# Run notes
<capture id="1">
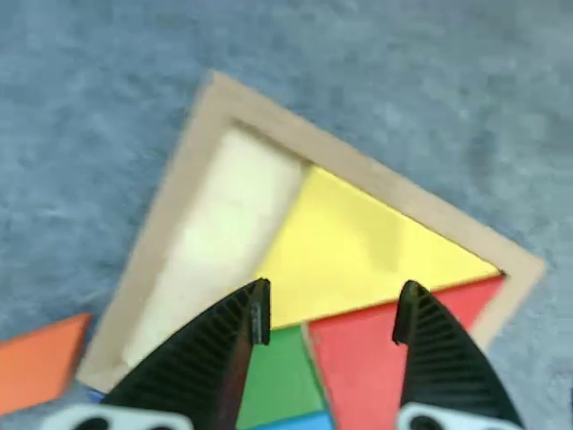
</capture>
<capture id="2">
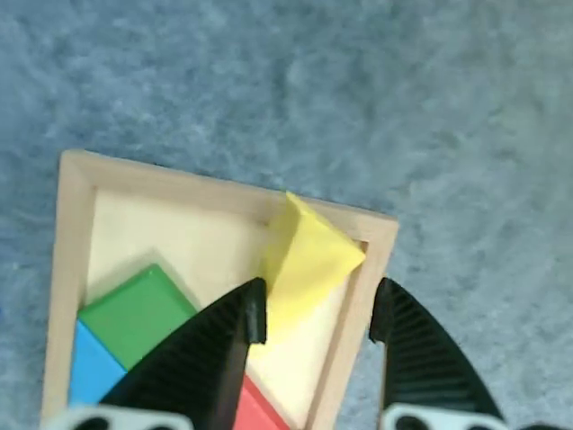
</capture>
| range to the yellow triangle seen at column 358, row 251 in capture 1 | 13.3 cm |
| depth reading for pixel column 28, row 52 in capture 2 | 13.6 cm |
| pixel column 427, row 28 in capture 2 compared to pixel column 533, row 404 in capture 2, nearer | Pixel column 427, row 28 in capture 2 |
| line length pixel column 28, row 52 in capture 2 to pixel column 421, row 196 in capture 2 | 14.6 cm |
